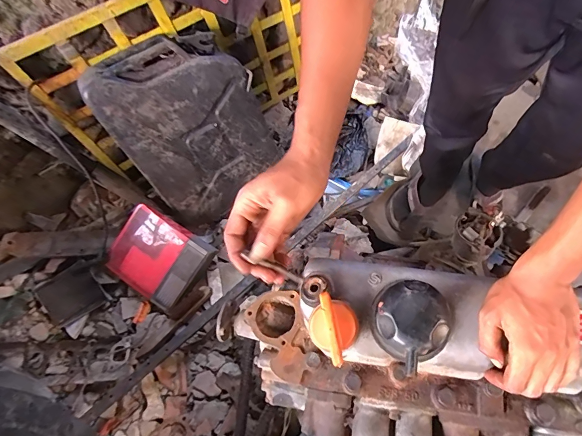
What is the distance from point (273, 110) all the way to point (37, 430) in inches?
38.87

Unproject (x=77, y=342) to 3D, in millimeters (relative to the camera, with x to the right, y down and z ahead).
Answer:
(-540, 320, 1036)

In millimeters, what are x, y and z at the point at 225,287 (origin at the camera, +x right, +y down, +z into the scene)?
(-175, 194, 1071)

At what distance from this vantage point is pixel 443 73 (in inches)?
24.87

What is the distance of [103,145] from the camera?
105.0cm

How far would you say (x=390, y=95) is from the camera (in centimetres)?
127.9

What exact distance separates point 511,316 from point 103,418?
98.1 cm

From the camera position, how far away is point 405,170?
1156 millimetres

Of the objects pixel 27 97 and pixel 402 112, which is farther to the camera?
pixel 402 112

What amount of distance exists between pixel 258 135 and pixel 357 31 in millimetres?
686

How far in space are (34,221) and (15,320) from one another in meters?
0.252

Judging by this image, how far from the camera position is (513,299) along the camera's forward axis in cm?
34.1

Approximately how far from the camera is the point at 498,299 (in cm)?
35.5

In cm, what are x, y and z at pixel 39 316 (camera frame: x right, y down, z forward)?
(-64.1, 25.4, 105.6)

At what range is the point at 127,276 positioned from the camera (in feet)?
3.406

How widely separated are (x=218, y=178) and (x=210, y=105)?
0.669ft

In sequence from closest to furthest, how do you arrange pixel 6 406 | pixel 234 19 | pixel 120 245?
pixel 6 406
pixel 234 19
pixel 120 245

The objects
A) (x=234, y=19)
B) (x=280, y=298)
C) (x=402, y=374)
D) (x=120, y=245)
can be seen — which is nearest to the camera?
(x=402, y=374)

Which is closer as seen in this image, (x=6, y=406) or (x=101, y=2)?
(x=6, y=406)

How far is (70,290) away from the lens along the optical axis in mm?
1039

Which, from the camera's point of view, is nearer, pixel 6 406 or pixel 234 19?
pixel 6 406

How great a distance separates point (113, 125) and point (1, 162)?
13.27 inches

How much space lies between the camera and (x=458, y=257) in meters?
0.605
